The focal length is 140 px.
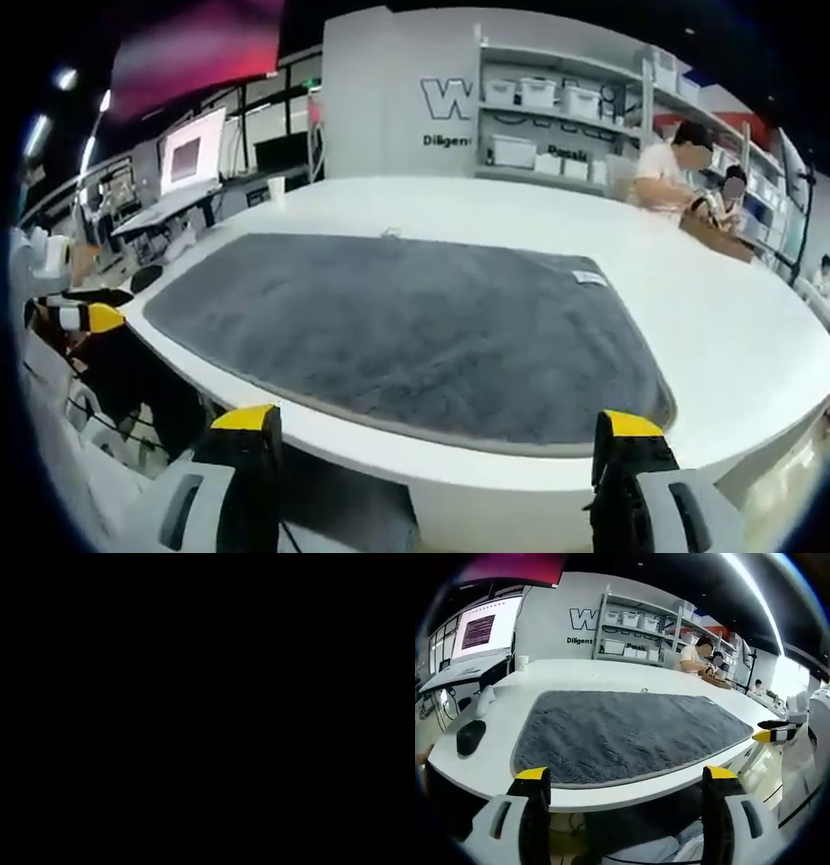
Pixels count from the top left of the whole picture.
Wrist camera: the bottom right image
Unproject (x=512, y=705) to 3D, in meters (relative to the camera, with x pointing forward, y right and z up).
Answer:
(0.283, -0.313, 0.009)

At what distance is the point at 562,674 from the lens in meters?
0.594

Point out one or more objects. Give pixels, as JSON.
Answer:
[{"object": "white table", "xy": [499, 754]}]

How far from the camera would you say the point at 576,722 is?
0.276 meters

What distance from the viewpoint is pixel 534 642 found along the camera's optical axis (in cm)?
206.3

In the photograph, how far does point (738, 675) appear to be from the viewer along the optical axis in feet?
12.046

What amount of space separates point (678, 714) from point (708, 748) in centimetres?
15.3

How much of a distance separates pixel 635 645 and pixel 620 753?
10.059 ft

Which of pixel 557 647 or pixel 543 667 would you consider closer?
pixel 543 667

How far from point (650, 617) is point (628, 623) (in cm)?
104.5

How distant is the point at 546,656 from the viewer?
2.318 m

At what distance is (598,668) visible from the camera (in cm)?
82.4

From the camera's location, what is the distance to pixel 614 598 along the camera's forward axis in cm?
189.7

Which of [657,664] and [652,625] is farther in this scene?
[657,664]

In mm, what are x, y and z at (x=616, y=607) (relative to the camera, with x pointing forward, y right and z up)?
(2301, -170, 2121)

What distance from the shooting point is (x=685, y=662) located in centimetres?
150.8

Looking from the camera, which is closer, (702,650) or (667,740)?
(667,740)

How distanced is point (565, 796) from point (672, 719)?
310mm
